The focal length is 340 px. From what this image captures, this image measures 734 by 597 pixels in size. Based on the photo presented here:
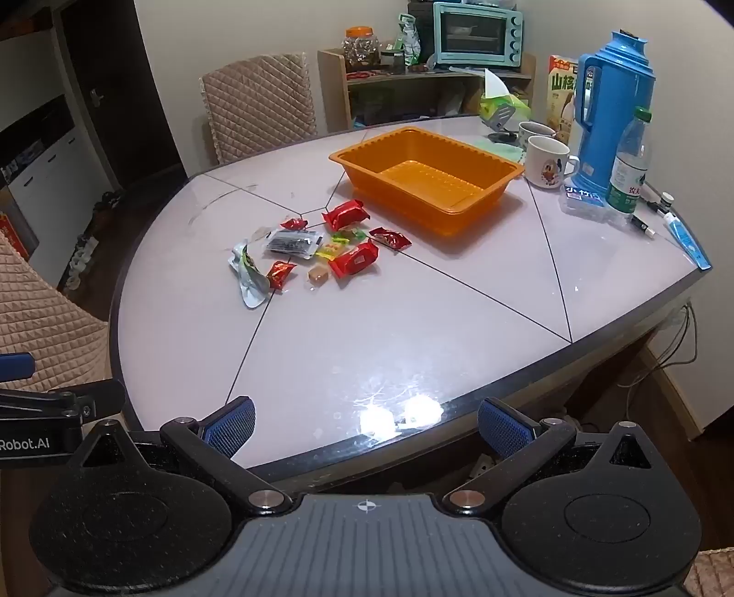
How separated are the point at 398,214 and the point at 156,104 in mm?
2837

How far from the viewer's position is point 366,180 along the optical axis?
532 millimetres

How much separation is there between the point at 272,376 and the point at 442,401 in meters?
0.185

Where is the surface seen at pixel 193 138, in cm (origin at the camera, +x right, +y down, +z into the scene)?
(-82.8, -85.1, 131.6)

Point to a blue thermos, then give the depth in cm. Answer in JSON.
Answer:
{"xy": [610, 106], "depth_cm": 41.1}

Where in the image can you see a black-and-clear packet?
(292, 243)

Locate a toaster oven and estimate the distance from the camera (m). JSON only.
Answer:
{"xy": [477, 34], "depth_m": 1.050}

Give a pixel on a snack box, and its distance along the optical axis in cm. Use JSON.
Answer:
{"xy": [562, 90], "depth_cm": 59.2}

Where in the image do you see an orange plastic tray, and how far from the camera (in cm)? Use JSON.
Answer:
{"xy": [426, 172], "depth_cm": 61.7}

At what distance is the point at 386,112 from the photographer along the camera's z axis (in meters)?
1.476

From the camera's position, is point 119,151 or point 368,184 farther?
point 119,151

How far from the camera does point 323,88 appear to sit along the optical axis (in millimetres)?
1336

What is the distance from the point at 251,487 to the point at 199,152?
69.06 inches

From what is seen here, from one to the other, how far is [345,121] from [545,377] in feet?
4.039

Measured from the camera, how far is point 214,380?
36.6 cm

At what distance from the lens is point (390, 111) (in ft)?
4.874

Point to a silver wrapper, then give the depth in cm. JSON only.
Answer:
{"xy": [250, 275], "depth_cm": 43.7}

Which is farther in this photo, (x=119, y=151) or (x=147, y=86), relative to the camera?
(x=119, y=151)

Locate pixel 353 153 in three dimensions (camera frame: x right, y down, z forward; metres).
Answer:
(-0.026, -0.295, 0.568)

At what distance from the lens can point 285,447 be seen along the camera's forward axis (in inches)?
12.32

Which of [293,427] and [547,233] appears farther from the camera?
[547,233]

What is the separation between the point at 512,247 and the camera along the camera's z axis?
466mm

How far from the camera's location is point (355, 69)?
1140mm
